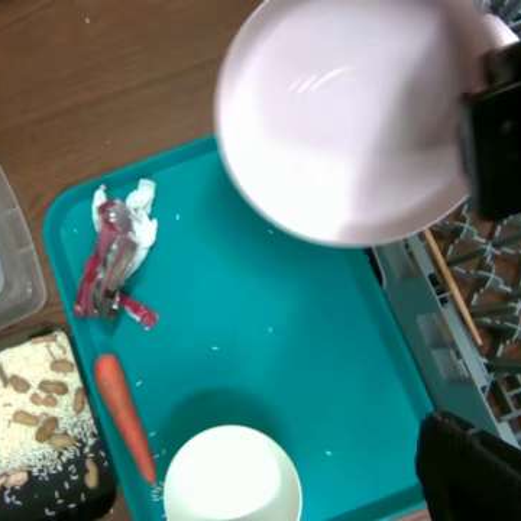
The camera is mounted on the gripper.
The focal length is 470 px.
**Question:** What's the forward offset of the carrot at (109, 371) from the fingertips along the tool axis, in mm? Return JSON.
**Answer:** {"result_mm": 287}

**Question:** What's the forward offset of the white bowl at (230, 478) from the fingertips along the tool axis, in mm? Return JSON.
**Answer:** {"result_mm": 218}

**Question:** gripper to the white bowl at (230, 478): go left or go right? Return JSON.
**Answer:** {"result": "right"}

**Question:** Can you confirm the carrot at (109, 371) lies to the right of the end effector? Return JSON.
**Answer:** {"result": false}

